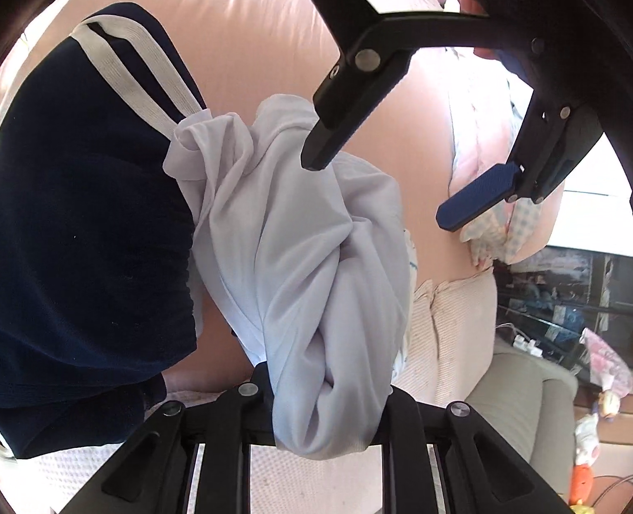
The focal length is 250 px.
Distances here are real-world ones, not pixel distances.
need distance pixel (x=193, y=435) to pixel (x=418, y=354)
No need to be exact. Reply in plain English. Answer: Going straight from pixel (x=193, y=435) to pixel (x=418, y=354) covers 0.45 m.
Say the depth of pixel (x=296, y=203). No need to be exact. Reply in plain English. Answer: The estimated depth of pixel (x=296, y=203) from the camera is 0.09 m.
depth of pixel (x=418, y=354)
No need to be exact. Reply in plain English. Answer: Pixel (x=418, y=354) lies at roughly 0.43 m from the camera.
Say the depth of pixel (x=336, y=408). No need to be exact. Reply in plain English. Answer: The estimated depth of pixel (x=336, y=408) from the camera is 0.06 m.
